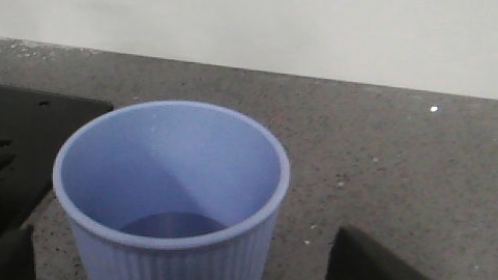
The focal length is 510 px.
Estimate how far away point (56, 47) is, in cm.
50.3
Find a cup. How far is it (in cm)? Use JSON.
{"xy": [170, 242], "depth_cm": 15.1}
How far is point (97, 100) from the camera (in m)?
0.422
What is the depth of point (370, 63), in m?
0.440
